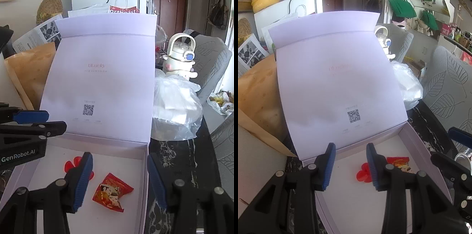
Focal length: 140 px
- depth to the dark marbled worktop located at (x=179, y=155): 10.6 inches.
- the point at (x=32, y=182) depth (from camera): 8.6 inches.
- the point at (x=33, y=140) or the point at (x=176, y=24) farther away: The point at (x=176, y=24).
